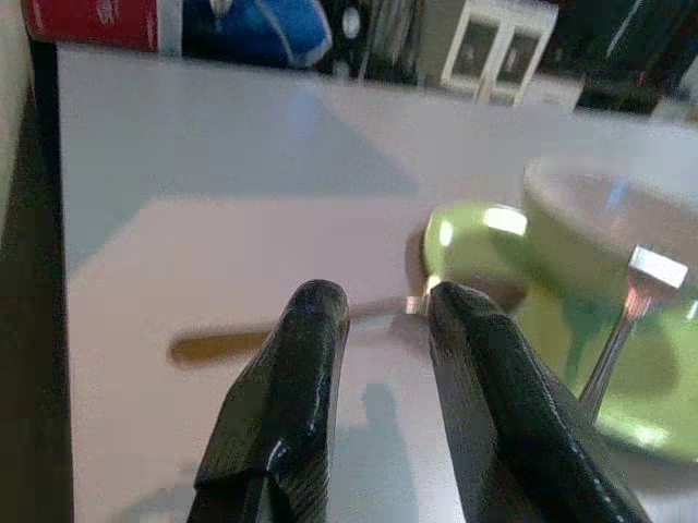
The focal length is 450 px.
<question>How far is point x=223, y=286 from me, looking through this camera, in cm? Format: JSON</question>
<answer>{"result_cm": 24.8}</answer>
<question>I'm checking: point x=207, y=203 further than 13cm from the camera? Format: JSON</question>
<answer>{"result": true}</answer>
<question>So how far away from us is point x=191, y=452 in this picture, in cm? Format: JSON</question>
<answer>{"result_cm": 16.8}</answer>
